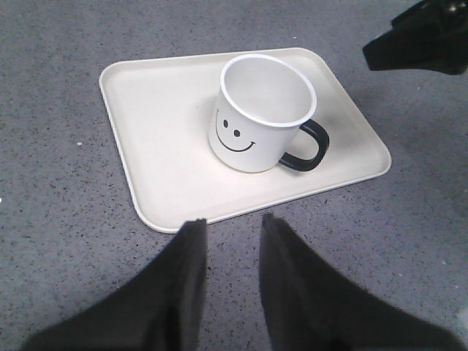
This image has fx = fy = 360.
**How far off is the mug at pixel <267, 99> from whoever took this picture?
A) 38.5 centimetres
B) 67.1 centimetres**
A)

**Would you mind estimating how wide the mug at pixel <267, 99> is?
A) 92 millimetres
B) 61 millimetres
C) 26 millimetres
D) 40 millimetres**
A)

